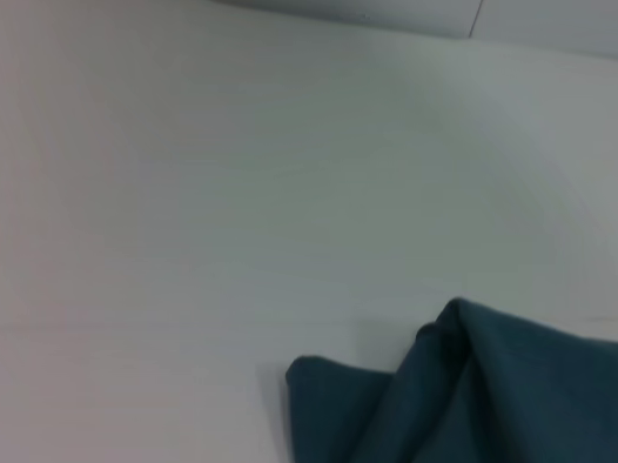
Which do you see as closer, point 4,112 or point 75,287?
point 75,287

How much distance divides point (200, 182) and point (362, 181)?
0.412 ft

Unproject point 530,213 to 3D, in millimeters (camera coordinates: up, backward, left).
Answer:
(14, -551, -171)

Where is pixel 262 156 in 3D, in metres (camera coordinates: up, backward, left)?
(0.056, -0.533, 0.035)

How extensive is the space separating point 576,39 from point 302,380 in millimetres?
866

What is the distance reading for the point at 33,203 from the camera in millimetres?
416

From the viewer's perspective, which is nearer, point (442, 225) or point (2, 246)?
point (2, 246)

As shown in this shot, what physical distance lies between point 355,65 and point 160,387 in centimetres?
53.0

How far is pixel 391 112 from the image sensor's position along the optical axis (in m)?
0.68

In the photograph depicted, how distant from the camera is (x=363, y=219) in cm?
48.6

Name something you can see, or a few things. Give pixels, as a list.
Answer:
- shirt [506, 415]

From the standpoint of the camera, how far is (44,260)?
0.38 metres

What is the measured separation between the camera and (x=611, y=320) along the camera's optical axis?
44.6cm

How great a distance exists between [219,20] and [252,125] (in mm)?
264

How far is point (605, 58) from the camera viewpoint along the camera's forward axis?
105.8 cm

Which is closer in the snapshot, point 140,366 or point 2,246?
point 140,366

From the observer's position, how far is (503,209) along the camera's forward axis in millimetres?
547

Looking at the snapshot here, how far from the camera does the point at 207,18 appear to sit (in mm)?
790
